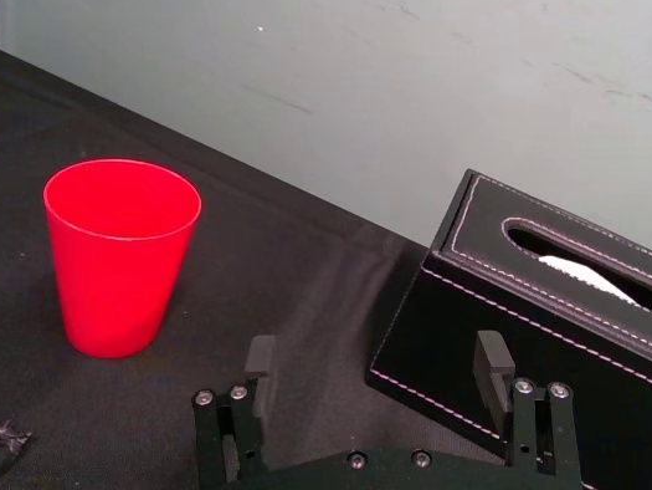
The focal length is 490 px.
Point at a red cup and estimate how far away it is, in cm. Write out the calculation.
Pixel: (123, 215)
Edge pixels: (116, 159), (145, 345)
Span in pixels = √((145 − 116)² + (345 − 159)²) = 188 px
Actual span ≈ 9.3 cm
Depth = focal length × actual span / span in pixels = 490 × 9.3 / 188 = 24.2 cm
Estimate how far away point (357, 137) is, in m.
0.71
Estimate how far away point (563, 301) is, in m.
0.23
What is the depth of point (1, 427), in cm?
19.5
